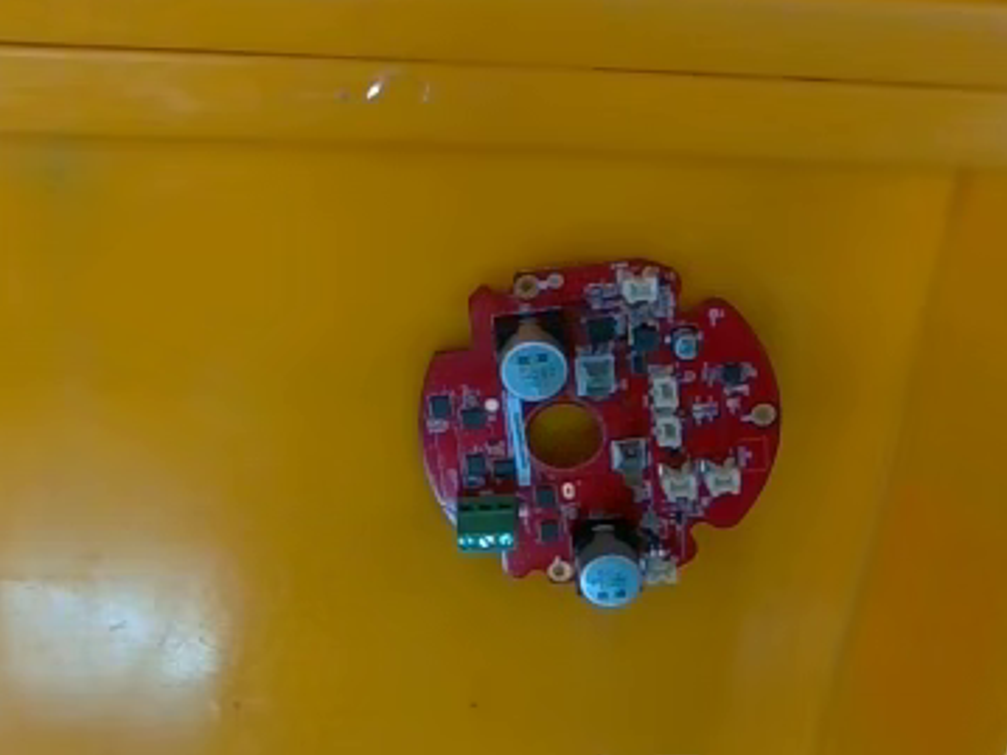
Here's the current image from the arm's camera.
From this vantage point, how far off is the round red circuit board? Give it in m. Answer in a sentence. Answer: Measured from the camera, the round red circuit board is 0.282 m away.
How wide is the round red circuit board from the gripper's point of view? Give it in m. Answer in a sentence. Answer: The width across the round red circuit board works out to 0.087 m.
